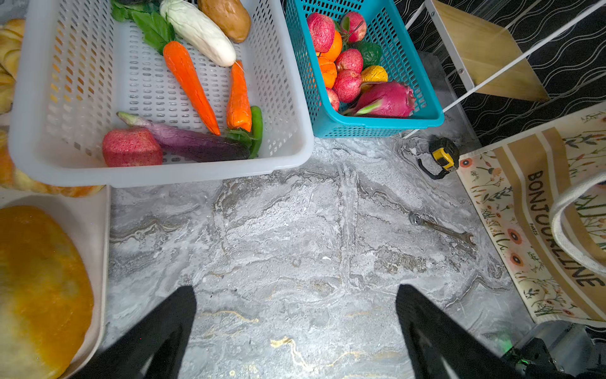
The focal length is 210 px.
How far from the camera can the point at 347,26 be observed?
48.0 centimetres

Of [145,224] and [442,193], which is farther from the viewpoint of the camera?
[442,193]

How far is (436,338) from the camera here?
70mm

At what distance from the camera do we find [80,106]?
22.3 cm

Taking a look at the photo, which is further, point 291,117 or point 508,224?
point 508,224

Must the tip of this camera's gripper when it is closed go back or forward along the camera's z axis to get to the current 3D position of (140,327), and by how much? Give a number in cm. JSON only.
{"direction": "back", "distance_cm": 2.5}

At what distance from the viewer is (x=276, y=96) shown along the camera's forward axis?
317 mm

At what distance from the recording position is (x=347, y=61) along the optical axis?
0.439 meters

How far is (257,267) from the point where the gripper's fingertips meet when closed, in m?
0.213

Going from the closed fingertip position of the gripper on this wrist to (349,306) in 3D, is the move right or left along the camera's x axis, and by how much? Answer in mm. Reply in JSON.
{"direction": "right", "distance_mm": 79}

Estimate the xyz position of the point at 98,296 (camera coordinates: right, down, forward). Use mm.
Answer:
(-208, 117, 220)

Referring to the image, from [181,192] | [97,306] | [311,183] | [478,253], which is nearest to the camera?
[97,306]

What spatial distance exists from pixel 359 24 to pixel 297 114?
345 mm

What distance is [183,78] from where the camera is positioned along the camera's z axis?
0.308 metres

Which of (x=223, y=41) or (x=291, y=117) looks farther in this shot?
(x=223, y=41)

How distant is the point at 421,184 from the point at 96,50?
58.6 cm

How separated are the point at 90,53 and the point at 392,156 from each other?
1.673ft

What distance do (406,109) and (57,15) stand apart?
1.557ft

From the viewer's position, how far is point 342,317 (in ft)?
1.016

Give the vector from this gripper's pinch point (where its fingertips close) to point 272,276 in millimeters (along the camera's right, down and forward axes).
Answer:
(-34, 77, 200)

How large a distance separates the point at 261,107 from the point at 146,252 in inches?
9.79

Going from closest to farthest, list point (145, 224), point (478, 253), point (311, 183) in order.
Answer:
point (145, 224)
point (311, 183)
point (478, 253)

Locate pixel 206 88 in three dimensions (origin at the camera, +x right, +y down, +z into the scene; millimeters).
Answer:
(-147, -135, 344)

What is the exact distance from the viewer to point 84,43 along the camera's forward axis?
24.4 cm

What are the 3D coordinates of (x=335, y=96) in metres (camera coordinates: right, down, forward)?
(0.068, -0.137, 0.384)

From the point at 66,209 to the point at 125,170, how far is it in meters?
0.128

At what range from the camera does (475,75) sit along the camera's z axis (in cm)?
36.4
